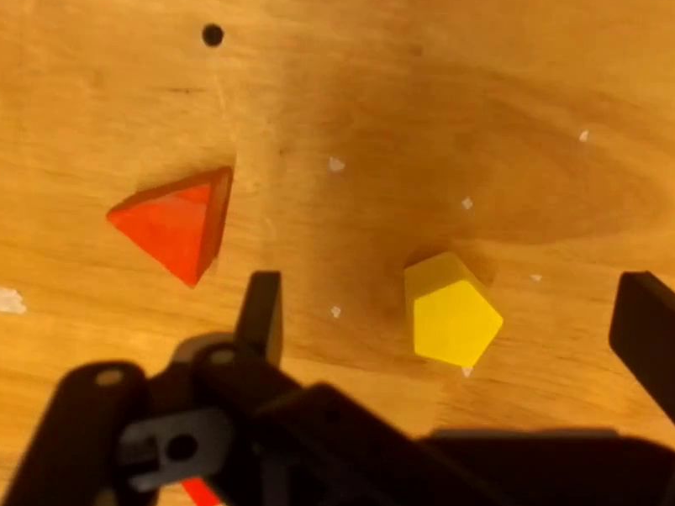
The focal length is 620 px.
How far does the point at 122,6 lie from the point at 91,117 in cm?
5.3

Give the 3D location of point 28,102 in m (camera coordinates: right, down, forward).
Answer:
(-0.145, -0.070, 0.289)

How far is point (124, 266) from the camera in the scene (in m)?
0.31

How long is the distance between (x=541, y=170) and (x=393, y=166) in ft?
0.23

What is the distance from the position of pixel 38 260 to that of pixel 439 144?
0.21 m

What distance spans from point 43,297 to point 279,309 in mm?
218

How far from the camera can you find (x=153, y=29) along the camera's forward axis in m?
0.28

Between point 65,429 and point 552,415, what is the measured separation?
0.29 metres

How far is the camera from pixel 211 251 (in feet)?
0.95

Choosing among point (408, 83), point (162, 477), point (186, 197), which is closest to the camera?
point (162, 477)

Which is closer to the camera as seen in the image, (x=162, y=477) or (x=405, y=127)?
(x=162, y=477)

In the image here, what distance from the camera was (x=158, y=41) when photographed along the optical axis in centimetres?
28.0

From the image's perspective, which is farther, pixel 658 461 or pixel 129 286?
pixel 129 286

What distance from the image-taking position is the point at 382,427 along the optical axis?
0.290 feet

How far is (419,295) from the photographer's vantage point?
28.1cm

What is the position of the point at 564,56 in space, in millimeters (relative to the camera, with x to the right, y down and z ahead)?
(103, -89, 278)

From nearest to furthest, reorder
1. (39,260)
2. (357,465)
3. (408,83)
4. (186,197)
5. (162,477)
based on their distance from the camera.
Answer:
1. (357,465)
2. (162,477)
3. (186,197)
4. (408,83)
5. (39,260)

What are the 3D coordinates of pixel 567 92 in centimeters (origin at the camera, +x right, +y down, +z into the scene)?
(10.6, -7.4, 28.3)

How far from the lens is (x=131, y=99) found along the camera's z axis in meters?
0.29

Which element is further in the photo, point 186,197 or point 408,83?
point 408,83

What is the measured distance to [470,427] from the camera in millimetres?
336

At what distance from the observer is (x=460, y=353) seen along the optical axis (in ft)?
0.94

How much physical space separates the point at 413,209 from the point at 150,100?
0.442 ft
